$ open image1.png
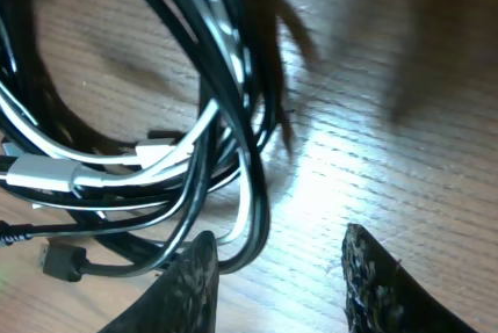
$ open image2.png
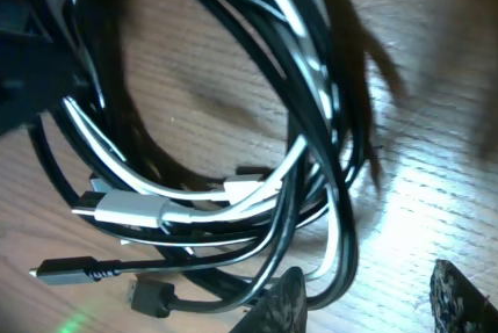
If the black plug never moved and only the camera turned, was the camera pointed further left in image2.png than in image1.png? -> yes
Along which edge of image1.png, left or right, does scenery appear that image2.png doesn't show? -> right
